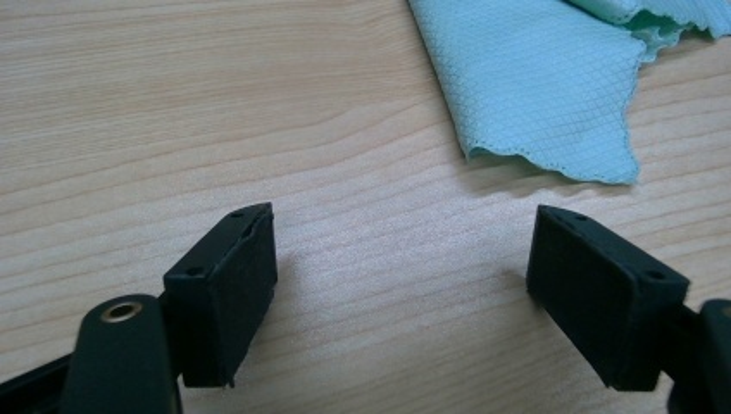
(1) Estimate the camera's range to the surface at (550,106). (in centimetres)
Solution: 12.3 centimetres
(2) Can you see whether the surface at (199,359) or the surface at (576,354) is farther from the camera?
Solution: the surface at (576,354)
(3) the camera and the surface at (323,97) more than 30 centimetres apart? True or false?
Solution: false
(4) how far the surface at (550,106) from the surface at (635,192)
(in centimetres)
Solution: 3.8 centimetres
